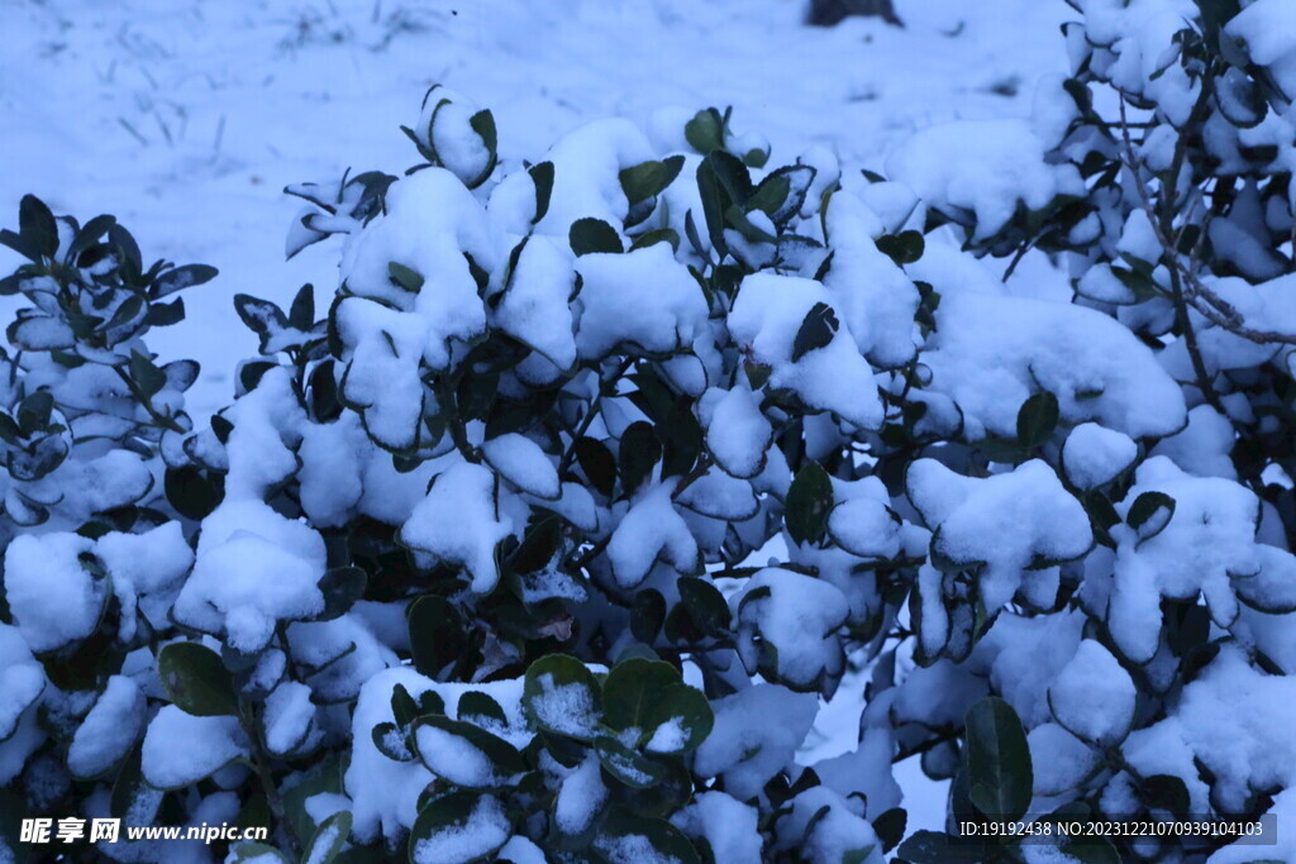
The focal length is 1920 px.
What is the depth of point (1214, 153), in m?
1.046
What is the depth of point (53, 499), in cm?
90.7
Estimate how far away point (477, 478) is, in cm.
81.2
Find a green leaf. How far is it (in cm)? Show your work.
Pixel: (996, 759)
Edge pixels: (987, 697), (1008, 820)
Span in pixels = sqrt((1008 - 987)^2 + (820 - 697)^2) = 125 px
Physical span ≈ 5.1 cm
Distance = focal length * physical span / span in pixels = 1920 * 5.1 / 125 = 78.3 cm
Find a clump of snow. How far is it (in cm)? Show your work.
Pixel: (1047, 361)
Edge pixels: (930, 342), (1182, 396)
Span in pixels = sqrt((1182 - 930)^2 + (396 - 342)^2) = 258 px
Physical span ≈ 12.7 cm
Distance = focal length * physical span / span in pixels = 1920 * 12.7 / 258 = 94.5 cm
